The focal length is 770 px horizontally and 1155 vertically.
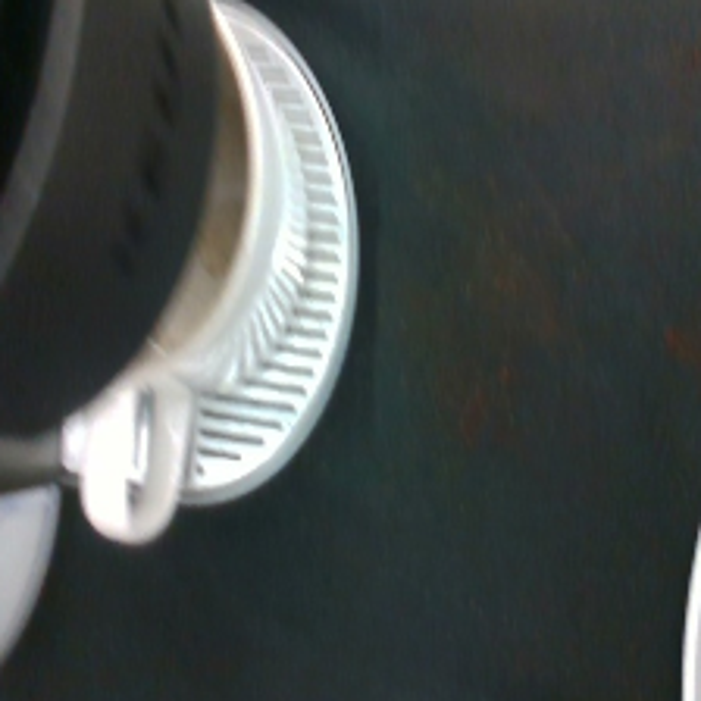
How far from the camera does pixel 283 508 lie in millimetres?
365

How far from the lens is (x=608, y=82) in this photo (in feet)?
1.182

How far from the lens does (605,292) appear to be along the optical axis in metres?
0.357

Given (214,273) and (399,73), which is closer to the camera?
(214,273)

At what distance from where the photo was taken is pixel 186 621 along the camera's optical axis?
367mm

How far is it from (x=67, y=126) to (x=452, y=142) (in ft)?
0.888

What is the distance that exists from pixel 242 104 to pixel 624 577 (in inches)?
8.78

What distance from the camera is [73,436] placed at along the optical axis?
290 millimetres

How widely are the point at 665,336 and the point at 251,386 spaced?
18.9 centimetres

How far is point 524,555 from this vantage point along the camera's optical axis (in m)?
0.357

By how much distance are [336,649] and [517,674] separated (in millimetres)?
84

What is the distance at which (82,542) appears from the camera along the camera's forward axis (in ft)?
1.211

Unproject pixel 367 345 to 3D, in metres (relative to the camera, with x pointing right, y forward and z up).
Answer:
(0.003, 0.365, 0.002)

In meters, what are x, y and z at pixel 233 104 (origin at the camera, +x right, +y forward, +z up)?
(-0.043, 0.259, 0.055)

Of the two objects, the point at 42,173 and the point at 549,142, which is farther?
the point at 549,142

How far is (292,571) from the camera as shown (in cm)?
36.4

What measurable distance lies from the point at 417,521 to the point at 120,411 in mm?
150

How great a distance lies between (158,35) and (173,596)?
0.266 metres

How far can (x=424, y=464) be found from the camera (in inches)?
14.23

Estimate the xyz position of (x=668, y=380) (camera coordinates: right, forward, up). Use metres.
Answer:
(0.140, 0.354, -0.009)

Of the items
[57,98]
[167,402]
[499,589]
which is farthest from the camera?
[499,589]

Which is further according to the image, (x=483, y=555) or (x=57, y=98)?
(x=483, y=555)

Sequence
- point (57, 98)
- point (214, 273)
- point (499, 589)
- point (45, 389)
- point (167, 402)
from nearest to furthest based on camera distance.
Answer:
point (57, 98), point (45, 389), point (214, 273), point (167, 402), point (499, 589)
